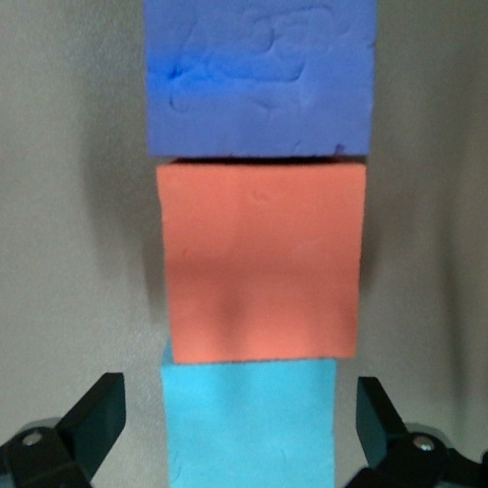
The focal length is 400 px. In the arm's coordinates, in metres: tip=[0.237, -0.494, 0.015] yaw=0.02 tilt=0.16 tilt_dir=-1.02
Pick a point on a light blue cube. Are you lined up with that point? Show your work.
Light blue cube: at (248, 421)
Where the gripper would land: (241, 397)
Gap right in the image ~ 0.002 m
Gap up in the image ~ 0.012 m (measured in the arm's xy plane; from this camera angle, the point appears below the landing spot)
Image right, in the arm's axes = (cos(yaw), sin(yaw)) = (cos(0.02), sin(0.02)) = (1.000, 0.020)
Image up, in the arm's axes = (-sin(yaw), cos(yaw)) = (-0.020, 1.000)
Move = gap right * image right + gap up * image up = 0.002 * (1.000, 0.020) + 0.012 * (-0.020, 1.000) = (0.002, 0.012) m
Target = tip + move = (0.237, -0.494) + (0.002, 0.012) = (0.239, -0.482) m
Distance to move = sqrt(0.002**2 + 0.012**2) = 0.012 m
Lined up (within 0.02 m)? 0.012 < 0.02, so yes
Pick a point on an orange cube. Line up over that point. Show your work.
Orange cube: at (261, 259)
Where the gripper would land: (241, 397)
Gap right in the image ~ 0.007 m
Gap up in the image ~ 0.067 m
Image right, in the arm's axes = (cos(yaw), sin(yaw)) = (cos(0.02), sin(0.02)) = (1.000, 0.020)
Image up, in the arm's axes = (-sin(yaw), cos(yaw)) = (-0.020, 1.000)
Move = gap right * image right + gap up * image up = 0.007 * (1.000, 0.020) + 0.067 * (-0.020, 1.000) = (0.006, 0.067) m
Target = tip + move = (0.237, -0.494) + (0.006, 0.067) = (0.243, -0.427) m
Distance to move = sqrt(0.006**2 + 0.067**2) = 0.067 m
Lined up before moving (within 0.02 m)? 0.067 >= 0.02, so no
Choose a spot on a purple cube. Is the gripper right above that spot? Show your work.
Purple cube: at (261, 76)
Where the gripper would land: (241, 397)
Gap right in the image ~ 0.008 m
Gap up in the image ~ 0.119 m
Image right, in the arm's axes = (cos(yaw), sin(yaw)) = (cos(0.02), sin(0.02)) = (1.000, 0.020)
Image up, in the arm's axes = (-sin(yaw), cos(yaw)) = (-0.020, 1.000)
Move = gap right * image right + gap up * image up = 0.008 * (1.000, 0.020) + 0.119 * (-0.020, 1.000) = (0.006, 0.119) m
Target = tip + move = (0.237, -0.494) + (0.006, 0.119) = (0.243, -0.375) m
Distance to move = sqrt(0.006**2 + 0.119**2) = 0.119 m
Lined up (within 0.02 m)? 0.119 >= 0.02, so no
